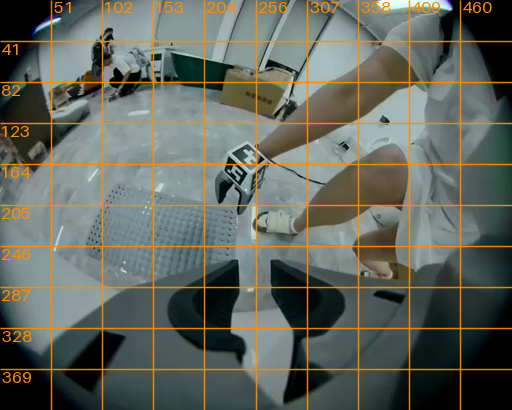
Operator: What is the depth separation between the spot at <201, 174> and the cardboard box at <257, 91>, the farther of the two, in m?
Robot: 0.544 metres.
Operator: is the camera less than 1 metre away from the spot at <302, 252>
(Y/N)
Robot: Y.
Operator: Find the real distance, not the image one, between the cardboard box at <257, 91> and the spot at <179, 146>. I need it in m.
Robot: 1.229 metres.
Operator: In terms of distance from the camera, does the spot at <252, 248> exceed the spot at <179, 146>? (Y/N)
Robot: N.
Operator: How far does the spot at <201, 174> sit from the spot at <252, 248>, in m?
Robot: 0.474 metres.
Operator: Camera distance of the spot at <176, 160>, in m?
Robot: 0.626 metres.
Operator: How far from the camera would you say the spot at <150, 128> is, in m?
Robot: 0.706 metres.
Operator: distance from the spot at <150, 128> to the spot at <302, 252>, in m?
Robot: 1.397 metres.
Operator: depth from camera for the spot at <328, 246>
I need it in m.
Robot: 0.662 metres.
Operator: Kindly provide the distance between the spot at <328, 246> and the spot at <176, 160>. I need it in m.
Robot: 1.064 metres.
